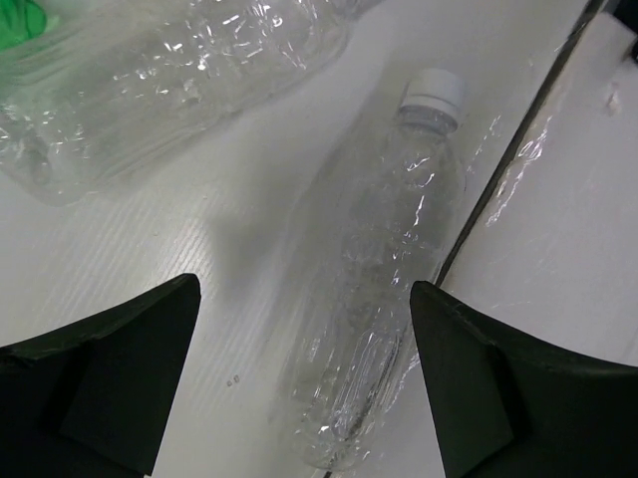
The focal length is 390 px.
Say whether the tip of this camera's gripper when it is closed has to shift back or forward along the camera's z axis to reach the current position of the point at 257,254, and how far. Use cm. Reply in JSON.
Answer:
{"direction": "forward", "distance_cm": 8.7}

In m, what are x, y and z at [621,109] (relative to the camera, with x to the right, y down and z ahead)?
(0.198, -0.088, 0.254)

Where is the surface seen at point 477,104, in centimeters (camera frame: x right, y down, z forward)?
(10.0, -8.8, 24.6)

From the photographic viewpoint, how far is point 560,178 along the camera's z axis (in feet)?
0.832

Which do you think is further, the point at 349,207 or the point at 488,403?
the point at 349,207

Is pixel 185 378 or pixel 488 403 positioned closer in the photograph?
pixel 488 403

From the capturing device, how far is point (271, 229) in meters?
0.236

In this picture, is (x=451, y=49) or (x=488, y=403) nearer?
(x=488, y=403)

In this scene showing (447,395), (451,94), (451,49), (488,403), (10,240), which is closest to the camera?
(488,403)

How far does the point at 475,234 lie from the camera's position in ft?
0.823

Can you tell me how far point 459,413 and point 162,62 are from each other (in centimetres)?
22.7

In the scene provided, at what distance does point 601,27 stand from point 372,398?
0.916 ft

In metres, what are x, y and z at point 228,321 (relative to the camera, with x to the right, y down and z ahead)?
(-0.055, 0.048, 0.238)

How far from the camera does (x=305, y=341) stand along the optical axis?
245 millimetres

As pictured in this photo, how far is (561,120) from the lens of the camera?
0.250 meters

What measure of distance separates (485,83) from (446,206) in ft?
0.268

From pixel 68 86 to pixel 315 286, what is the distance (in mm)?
180

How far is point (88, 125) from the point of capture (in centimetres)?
21.8

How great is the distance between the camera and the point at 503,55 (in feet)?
0.803

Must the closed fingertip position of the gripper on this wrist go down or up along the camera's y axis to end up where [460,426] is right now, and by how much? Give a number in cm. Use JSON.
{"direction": "down", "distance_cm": 2.9}

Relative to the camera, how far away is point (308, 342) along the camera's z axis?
246 millimetres

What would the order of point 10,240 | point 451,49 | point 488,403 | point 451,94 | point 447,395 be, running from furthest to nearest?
point 451,49
point 10,240
point 451,94
point 447,395
point 488,403

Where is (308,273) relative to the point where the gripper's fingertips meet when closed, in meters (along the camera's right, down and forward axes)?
(0.000, 0.002, 0.092)

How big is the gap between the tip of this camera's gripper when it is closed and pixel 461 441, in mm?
75

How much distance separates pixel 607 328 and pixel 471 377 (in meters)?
0.244

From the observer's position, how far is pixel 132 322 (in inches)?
3.85

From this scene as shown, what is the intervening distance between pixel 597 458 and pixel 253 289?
0.201 metres
